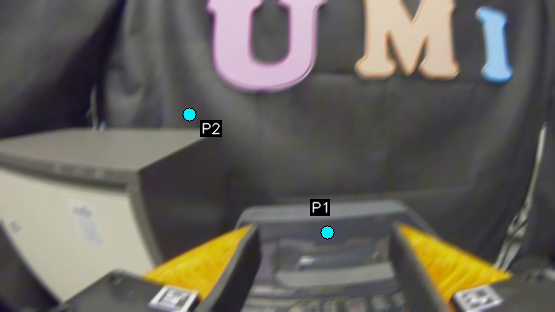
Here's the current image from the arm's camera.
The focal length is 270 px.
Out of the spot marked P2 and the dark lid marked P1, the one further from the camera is the spot marked P2.
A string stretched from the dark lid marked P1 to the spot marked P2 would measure 18.0 inches.
